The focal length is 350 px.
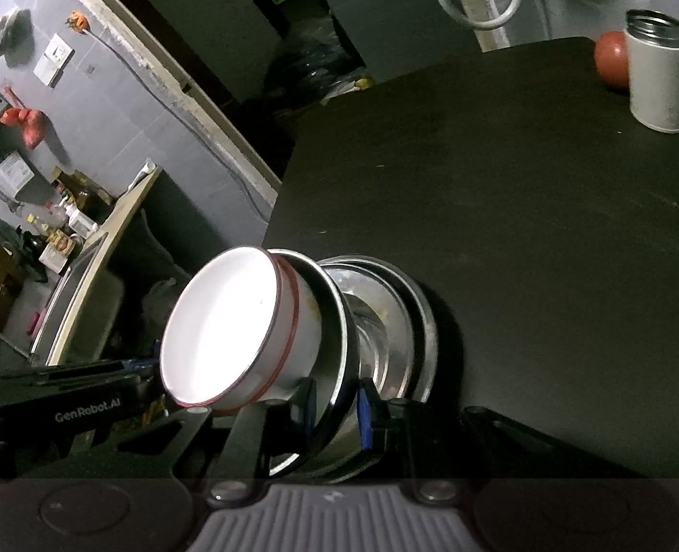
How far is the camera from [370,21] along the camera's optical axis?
87.7 centimetres

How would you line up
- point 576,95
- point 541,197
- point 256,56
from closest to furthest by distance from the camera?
point 541,197
point 576,95
point 256,56

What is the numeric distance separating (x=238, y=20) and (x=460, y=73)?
5.264 ft

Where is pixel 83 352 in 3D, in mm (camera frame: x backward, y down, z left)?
(-773, 198, 700)

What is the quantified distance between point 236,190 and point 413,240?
86.9cm

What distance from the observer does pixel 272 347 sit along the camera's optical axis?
131 millimetres

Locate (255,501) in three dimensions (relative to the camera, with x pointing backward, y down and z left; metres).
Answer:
(-0.049, 0.037, 0.014)

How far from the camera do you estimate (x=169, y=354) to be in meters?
0.160

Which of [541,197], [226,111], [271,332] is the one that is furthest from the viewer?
[226,111]

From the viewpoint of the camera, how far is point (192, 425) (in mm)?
76

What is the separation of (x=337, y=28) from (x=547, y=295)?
171.9cm

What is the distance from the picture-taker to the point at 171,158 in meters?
0.935

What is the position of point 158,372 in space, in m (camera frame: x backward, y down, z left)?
(-0.161, 0.049, 0.093)

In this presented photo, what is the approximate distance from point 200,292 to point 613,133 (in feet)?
1.175

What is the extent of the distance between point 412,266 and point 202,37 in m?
1.652

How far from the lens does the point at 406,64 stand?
98.9 centimetres

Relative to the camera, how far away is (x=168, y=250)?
117.1cm

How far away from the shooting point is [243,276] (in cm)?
16.5

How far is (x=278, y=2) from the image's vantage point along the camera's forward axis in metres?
1.433

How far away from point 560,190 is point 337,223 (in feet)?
0.683

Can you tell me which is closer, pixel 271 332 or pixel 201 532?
pixel 201 532

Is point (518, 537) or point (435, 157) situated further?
point (435, 157)

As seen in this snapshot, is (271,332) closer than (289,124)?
Yes
